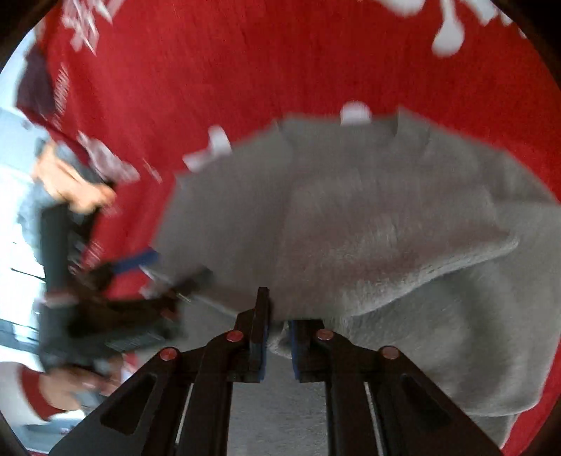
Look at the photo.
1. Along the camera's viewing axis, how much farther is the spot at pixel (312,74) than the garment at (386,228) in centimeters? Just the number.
2.2
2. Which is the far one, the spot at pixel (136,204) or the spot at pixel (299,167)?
spot at pixel (136,204)
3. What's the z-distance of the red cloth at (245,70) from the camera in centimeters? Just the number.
17.5
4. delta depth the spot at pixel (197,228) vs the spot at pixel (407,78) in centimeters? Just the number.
11.9
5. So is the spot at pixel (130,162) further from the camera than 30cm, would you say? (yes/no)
Yes.
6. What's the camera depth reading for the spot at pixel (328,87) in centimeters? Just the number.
17.0
